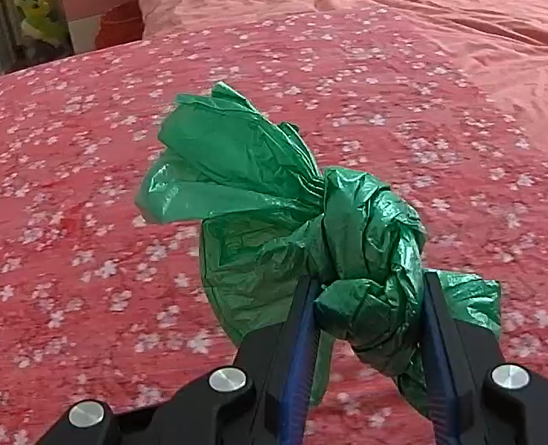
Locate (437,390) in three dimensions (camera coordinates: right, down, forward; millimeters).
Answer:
(29, 33, 82)

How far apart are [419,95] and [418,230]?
0.263m

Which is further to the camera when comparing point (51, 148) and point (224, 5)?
point (224, 5)

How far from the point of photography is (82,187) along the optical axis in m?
0.300

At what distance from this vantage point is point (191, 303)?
0.232m

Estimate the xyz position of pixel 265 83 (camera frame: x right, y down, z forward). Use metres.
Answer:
(-0.009, -0.112, 0.372)

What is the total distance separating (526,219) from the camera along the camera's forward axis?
0.814 feet

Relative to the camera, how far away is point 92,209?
0.931 ft

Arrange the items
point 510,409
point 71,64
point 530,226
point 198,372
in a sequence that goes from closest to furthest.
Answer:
point 510,409
point 198,372
point 530,226
point 71,64

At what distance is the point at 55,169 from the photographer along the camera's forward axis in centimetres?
31.5

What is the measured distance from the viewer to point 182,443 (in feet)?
0.221

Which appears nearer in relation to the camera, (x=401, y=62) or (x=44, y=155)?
(x=44, y=155)

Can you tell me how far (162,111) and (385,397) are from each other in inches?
10.42

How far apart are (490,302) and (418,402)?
0.034 metres

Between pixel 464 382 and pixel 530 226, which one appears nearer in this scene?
pixel 464 382

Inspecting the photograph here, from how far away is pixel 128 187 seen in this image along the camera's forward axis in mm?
295

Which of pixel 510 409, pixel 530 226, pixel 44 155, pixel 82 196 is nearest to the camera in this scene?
pixel 510 409

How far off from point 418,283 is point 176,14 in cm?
126.3

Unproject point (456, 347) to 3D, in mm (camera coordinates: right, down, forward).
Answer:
(34, 25, 84)

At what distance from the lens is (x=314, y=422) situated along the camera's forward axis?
185mm

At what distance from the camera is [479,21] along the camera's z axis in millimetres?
1038

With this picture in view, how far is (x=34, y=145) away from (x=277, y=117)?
7.75 inches
